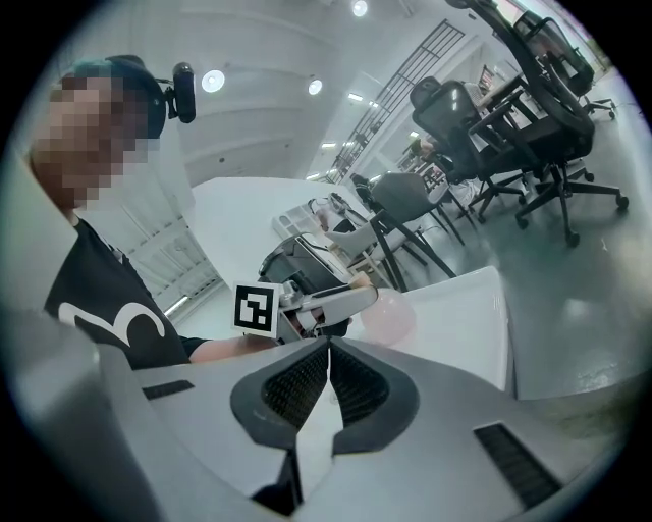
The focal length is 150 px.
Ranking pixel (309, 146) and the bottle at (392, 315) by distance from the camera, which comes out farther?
pixel (309, 146)
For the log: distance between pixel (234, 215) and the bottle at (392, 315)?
Roughly 301.9 cm in a straight line.
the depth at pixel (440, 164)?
Somewhere near 105.5 cm.
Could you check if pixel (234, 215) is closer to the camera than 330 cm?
yes
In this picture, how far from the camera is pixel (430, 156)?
Depth: 109.2 cm.
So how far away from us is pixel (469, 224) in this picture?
111.3 cm or so.
